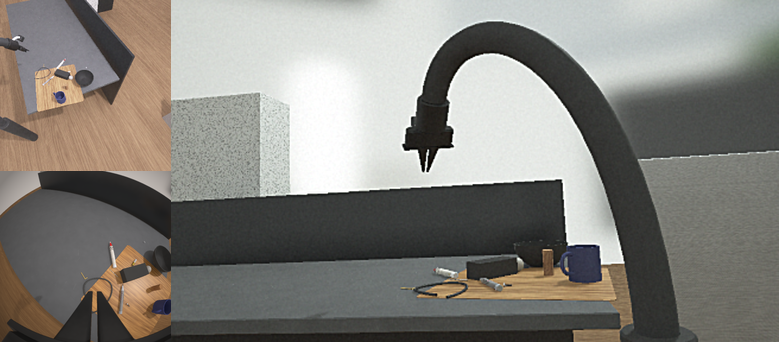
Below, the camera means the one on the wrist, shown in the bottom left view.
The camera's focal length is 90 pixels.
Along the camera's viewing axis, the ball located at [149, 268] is 13in out.
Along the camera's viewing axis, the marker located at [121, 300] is 12in out.
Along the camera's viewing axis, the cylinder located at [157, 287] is 11in out.
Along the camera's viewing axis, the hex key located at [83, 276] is 15in out.
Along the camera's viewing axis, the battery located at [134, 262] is 15in out.
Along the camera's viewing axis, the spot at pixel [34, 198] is 31in out.
